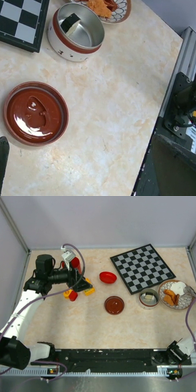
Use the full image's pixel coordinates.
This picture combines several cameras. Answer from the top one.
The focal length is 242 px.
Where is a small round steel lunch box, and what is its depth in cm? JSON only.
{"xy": [67, 48], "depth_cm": 47.6}
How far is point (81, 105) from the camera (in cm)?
49.3
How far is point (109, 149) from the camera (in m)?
0.49
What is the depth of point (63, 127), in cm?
44.1
